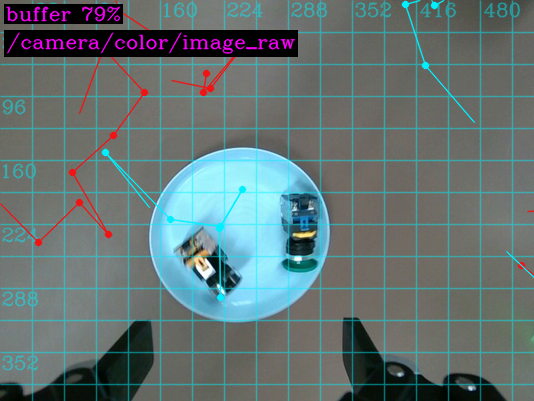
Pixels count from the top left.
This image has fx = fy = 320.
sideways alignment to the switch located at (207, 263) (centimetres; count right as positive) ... -4.9
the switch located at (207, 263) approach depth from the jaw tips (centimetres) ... 14.4
